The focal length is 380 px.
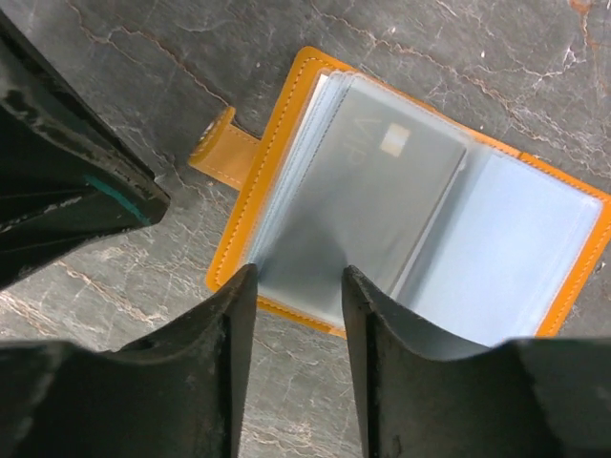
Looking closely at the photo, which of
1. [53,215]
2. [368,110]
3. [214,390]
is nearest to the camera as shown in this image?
[214,390]

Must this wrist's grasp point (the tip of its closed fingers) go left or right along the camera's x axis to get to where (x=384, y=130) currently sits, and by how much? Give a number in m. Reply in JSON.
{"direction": "right", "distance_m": 0.033}

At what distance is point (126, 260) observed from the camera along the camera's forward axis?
15.2cm

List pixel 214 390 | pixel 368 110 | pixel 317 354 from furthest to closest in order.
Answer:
pixel 317 354, pixel 368 110, pixel 214 390

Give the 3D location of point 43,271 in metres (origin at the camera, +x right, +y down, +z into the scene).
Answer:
(-0.105, 0.017, 0.149)

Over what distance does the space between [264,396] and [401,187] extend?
0.111 m

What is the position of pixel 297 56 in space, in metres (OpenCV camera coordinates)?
(-0.003, -0.068, 0.145)

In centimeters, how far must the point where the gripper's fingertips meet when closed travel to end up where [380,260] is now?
3.4

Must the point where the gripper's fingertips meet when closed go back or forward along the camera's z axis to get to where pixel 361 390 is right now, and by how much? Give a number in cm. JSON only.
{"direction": "back", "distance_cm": 4.9}

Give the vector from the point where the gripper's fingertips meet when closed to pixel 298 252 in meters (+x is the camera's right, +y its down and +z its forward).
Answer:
(0.000, -0.009, 0.000)

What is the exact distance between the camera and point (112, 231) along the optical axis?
118 millimetres

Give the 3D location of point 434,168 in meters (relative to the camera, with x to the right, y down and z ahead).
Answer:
(0.052, -0.025, 0.148)

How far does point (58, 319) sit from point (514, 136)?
20.8 centimetres

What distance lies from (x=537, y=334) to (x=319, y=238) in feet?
0.390

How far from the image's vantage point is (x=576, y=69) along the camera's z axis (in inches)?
6.25

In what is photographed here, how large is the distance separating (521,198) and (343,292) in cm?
8.4

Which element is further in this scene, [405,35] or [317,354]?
[317,354]

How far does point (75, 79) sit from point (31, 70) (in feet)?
0.209

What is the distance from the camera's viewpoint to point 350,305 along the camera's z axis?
0.389 ft

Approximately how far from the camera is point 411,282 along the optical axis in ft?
0.514

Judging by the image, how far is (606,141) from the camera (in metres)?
0.166

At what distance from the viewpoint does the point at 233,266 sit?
0.509 ft

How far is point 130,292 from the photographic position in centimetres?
15.5

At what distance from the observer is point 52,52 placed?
13.5 centimetres

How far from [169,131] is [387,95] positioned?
0.279ft

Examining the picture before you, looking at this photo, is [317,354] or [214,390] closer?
[214,390]

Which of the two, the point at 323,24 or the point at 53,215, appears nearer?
the point at 53,215
